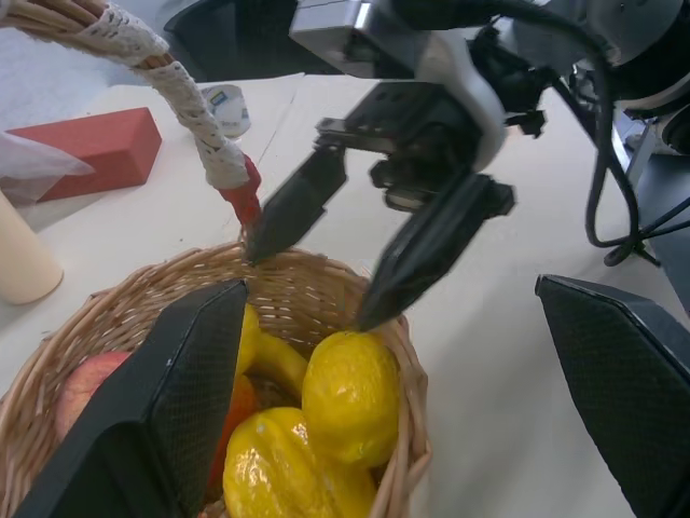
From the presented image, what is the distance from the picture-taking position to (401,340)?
0.199 m

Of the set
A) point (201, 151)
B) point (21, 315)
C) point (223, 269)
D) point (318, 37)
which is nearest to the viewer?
point (318, 37)

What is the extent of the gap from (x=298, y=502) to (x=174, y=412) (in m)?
0.166

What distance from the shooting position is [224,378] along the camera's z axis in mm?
84

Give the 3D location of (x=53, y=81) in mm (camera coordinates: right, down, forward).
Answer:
(-485, -298, 699)

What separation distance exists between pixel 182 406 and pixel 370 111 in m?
0.152

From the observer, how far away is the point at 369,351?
214 mm

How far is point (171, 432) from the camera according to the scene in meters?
0.061

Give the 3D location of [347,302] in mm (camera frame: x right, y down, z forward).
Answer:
(2, 26, 259)

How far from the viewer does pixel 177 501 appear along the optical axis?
0.062 metres

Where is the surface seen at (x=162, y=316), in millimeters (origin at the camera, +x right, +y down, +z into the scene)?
(-32, 10, 75)

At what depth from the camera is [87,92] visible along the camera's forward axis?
761mm

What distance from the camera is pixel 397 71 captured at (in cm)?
14.9

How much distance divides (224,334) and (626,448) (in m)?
0.075

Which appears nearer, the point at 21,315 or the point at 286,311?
the point at 286,311

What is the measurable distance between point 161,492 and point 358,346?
0.527 ft

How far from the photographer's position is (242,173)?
0.212 meters

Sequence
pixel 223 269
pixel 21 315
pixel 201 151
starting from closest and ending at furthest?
pixel 201 151 < pixel 223 269 < pixel 21 315

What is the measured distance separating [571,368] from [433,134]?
10.7cm

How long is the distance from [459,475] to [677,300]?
22.4cm

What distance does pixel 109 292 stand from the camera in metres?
0.270

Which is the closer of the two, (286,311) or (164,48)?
(164,48)

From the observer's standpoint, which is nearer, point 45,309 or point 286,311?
point 286,311
